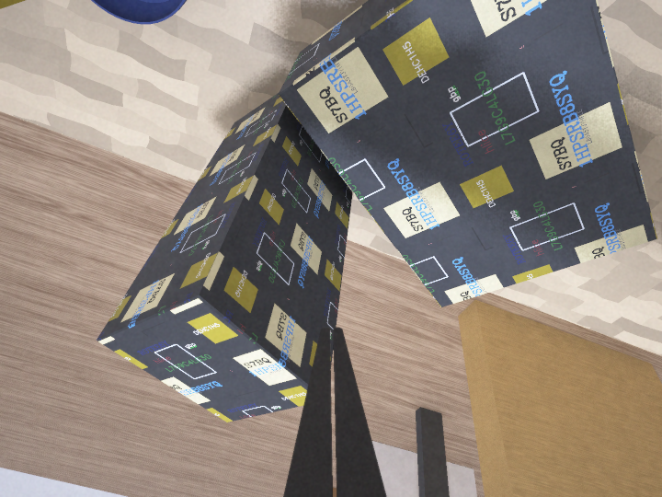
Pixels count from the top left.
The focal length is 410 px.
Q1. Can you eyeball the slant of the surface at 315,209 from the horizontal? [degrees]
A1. About 90 degrees

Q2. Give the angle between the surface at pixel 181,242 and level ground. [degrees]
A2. About 90 degrees

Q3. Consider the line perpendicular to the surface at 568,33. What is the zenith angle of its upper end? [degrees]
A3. About 0 degrees

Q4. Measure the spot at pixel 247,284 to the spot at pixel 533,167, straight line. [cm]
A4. About 19 centimetres

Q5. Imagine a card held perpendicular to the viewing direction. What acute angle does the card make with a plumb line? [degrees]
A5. About 47 degrees

